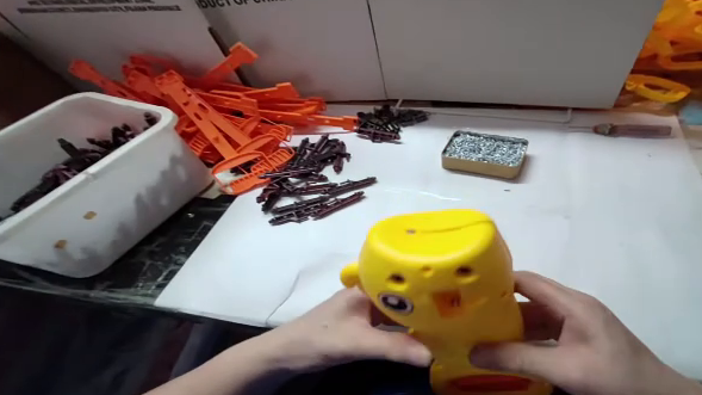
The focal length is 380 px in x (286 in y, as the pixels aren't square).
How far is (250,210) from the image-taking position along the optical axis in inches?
17.83

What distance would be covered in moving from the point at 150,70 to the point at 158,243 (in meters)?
0.29

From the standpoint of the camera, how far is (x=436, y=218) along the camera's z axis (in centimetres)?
20.6

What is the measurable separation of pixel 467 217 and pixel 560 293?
89mm

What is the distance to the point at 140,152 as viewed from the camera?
1.316 ft

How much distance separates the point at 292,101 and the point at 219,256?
283mm

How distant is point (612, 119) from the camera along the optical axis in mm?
439

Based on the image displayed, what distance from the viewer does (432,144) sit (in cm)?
47.1

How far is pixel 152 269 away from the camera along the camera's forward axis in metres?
0.43

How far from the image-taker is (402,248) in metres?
0.19

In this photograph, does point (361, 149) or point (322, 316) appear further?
point (361, 149)

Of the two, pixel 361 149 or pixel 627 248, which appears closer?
pixel 627 248

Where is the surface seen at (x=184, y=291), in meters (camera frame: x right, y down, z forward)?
(-0.163, 0.125, 0.396)

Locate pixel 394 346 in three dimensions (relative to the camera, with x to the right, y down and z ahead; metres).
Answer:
(0.026, 0.115, 0.213)

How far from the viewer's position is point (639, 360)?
17.5 cm

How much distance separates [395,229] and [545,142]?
333mm

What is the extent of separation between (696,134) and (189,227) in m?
0.61

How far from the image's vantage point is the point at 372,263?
197mm

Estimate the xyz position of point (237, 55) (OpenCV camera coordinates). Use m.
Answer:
(-0.130, -0.220, 0.478)

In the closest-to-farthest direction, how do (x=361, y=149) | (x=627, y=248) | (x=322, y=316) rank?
1. (x=322, y=316)
2. (x=627, y=248)
3. (x=361, y=149)

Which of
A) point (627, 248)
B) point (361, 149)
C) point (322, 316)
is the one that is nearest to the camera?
point (322, 316)

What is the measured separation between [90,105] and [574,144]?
0.58 m
